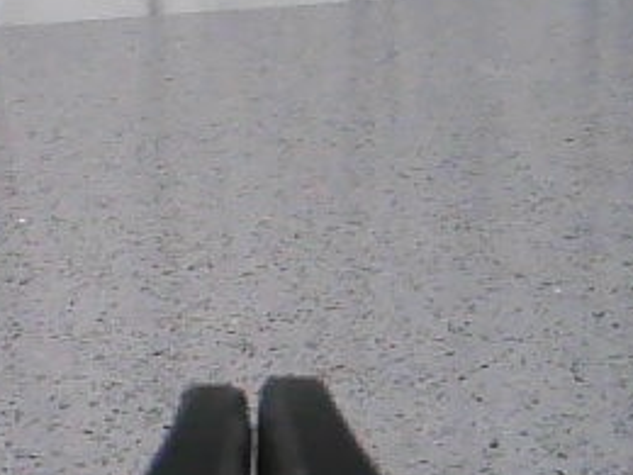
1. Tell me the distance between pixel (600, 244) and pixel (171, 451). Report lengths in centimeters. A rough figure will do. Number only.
35
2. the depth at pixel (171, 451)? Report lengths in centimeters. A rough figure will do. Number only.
10
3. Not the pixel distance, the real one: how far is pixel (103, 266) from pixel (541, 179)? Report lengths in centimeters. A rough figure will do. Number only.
18
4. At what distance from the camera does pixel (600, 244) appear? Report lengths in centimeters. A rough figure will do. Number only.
43
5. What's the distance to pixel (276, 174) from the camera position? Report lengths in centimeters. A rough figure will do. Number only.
50
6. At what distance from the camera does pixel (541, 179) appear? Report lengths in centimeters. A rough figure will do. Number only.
49
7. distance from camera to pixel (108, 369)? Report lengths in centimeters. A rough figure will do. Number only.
36
